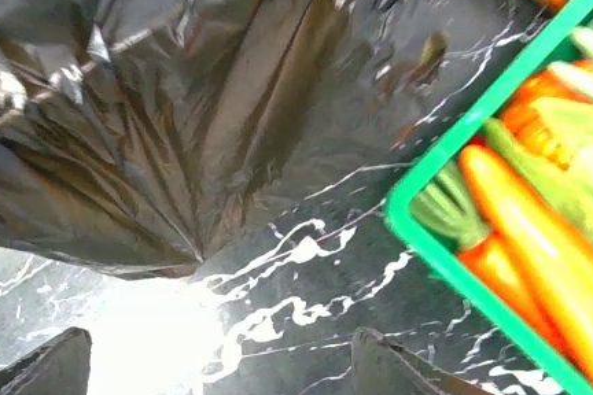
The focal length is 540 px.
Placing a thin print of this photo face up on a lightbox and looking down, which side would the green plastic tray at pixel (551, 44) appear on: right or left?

right

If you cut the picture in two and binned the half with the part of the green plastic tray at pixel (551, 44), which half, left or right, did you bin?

right

